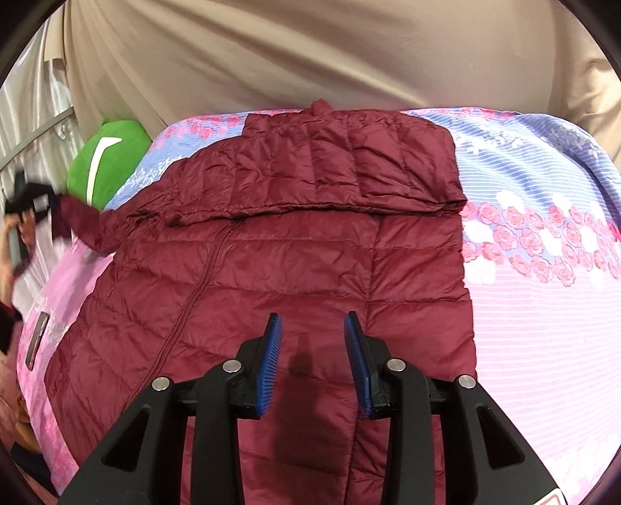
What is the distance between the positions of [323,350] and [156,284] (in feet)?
0.681

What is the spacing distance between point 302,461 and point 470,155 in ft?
1.333

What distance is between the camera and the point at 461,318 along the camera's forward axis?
15.0 centimetres

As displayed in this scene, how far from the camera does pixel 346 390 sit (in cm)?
13.3

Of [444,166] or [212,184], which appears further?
[212,184]

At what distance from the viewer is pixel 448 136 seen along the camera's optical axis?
23.4 cm

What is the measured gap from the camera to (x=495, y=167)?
25.4 cm

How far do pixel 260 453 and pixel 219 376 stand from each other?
9.2 cm

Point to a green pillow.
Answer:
(111, 163)

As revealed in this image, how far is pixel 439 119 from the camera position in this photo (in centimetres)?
34.6

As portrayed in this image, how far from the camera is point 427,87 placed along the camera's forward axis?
327 millimetres

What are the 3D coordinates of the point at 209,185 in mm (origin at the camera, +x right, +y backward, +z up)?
(-146, -299, 97)

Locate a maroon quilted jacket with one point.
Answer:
(280, 272)

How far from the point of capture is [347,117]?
0.265 m

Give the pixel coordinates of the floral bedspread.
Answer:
(543,272)

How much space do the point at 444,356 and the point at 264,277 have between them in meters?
0.155

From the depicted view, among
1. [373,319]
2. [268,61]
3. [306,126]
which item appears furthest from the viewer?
[268,61]

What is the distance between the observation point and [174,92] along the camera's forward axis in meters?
0.438

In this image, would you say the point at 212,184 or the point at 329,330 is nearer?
the point at 329,330

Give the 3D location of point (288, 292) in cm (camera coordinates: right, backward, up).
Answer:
(-2.2, -19.1, -2.9)
